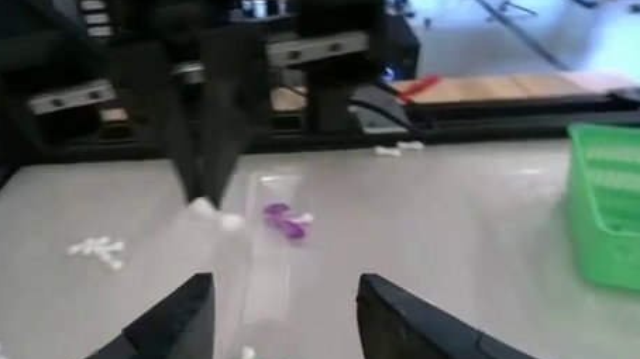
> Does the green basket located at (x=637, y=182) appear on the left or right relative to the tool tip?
Right.
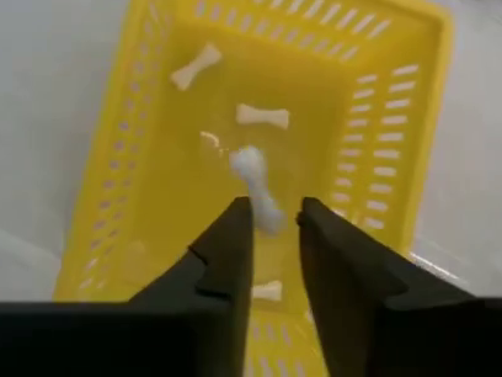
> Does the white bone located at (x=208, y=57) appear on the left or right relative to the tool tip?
Left.
